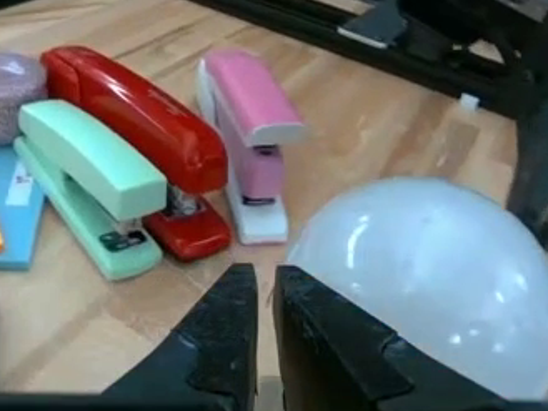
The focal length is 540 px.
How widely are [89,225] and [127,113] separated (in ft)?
0.21

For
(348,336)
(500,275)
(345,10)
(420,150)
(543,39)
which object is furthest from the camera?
(345,10)

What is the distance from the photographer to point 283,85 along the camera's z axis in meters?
0.47

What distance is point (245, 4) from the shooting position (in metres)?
0.57

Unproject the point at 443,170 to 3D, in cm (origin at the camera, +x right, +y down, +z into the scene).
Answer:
(12.5, -2.6, 42.3)

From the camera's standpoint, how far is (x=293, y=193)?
35.6 centimetres

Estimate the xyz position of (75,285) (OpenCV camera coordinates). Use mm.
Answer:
(-97, 39, 253)

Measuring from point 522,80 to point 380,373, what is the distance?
0.463 feet

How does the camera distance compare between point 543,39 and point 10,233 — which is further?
point 10,233

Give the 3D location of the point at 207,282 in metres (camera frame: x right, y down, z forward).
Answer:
(-0.035, 0.040, 0.278)

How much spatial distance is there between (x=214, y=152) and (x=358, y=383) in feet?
0.70

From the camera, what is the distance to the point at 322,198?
35.9cm

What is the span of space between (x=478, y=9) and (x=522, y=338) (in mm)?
129

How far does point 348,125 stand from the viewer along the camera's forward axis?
443mm

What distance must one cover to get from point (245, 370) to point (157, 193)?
0.622 ft

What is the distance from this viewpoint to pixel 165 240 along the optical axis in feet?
0.91

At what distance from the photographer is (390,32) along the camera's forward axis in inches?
22.02

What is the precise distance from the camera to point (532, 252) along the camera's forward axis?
12.6cm

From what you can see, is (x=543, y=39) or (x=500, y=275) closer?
(x=500, y=275)

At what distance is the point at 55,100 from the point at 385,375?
28.7 centimetres

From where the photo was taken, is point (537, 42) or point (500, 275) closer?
point (500, 275)

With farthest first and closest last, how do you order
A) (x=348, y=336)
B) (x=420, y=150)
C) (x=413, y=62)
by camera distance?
1. (x=413, y=62)
2. (x=420, y=150)
3. (x=348, y=336)

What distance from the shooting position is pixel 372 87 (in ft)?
1.67
